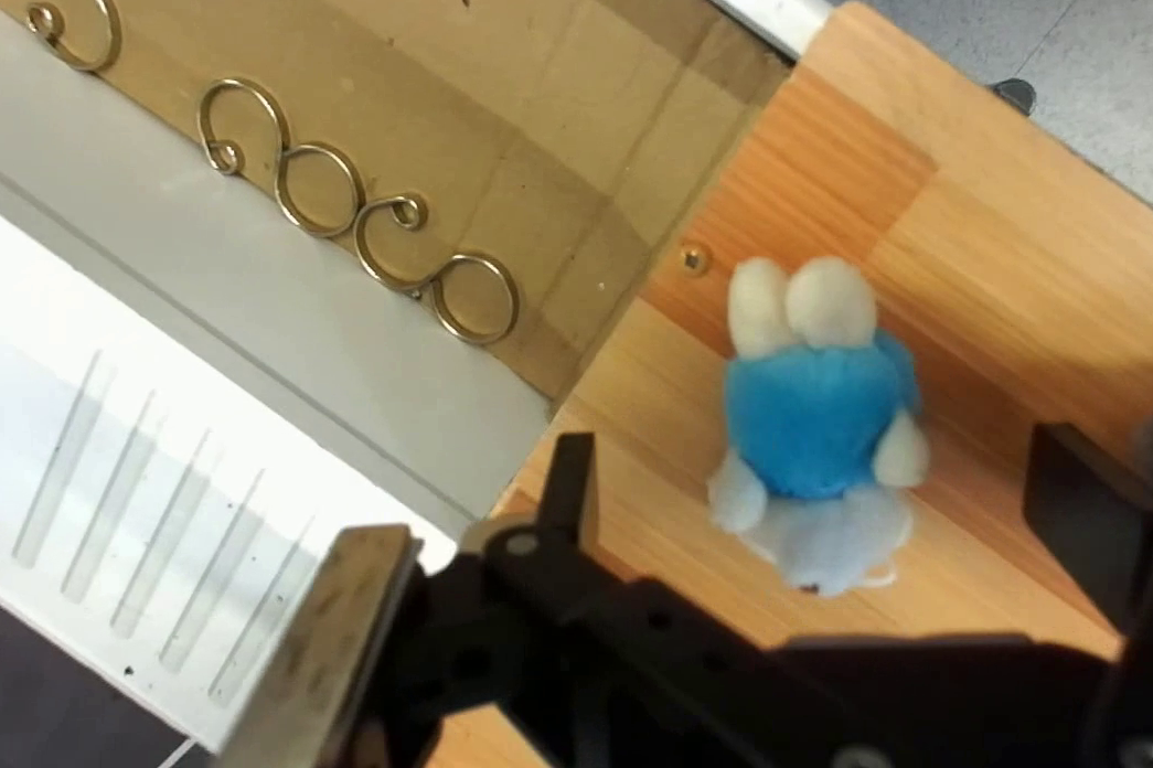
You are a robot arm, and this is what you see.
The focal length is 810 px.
Does the plush toy near (829, 449) fit in 9 centimetres of space side to side?
=> Yes.
Let me know the length of the plush toy near (829, 449). Use centimetres.
=> 7.4
What distance is the plush toy near (829, 449) from the camera at (centimetres)?
=> 17.3
